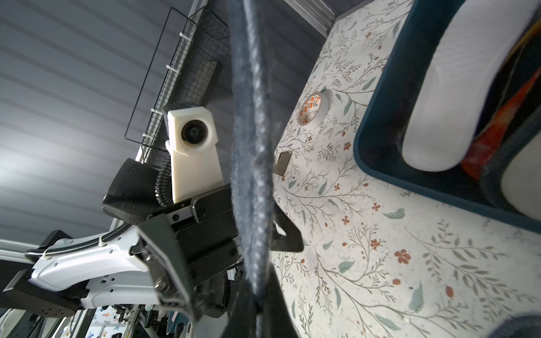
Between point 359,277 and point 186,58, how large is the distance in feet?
2.074

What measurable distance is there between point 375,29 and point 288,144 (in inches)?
12.53

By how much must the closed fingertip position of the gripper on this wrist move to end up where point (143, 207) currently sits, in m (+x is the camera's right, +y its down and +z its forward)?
(-0.128, -0.009, 0.108)

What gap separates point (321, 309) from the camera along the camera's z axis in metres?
0.302

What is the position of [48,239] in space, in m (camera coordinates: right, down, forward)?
(-0.365, 0.118, 0.323)

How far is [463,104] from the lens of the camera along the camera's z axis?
0.604 ft

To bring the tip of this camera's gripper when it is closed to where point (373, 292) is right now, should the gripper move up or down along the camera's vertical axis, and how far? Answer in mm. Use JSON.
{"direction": "down", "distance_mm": 103}

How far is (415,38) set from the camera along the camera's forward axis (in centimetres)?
25.8

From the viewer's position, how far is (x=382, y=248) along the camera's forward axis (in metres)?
0.255

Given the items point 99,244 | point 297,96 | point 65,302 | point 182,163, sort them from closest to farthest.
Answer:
point 182,163 → point 99,244 → point 65,302 → point 297,96

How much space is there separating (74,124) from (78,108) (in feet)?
0.154

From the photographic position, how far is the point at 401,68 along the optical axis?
0.852 ft

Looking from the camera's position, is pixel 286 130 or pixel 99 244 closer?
pixel 99 244

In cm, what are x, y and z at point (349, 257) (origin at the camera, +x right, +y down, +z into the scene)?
(13.4, 13.2, 29.1)

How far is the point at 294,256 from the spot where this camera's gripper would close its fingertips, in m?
0.333

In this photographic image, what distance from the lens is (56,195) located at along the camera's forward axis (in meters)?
0.567

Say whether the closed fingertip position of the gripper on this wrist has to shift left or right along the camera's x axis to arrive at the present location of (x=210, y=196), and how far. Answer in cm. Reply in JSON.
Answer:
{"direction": "left", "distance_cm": 4.6}

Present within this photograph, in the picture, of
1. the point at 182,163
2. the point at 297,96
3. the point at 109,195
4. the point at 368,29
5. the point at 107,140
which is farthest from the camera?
the point at 297,96

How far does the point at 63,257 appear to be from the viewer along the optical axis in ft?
0.932

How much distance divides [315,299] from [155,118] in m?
0.586

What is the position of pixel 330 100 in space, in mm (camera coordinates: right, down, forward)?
(169, -149, 465)

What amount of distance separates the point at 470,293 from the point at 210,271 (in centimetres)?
24.2

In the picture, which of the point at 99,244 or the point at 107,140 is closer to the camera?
the point at 99,244

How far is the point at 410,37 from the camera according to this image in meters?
0.256

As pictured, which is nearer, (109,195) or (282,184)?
(109,195)

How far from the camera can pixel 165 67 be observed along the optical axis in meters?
0.558
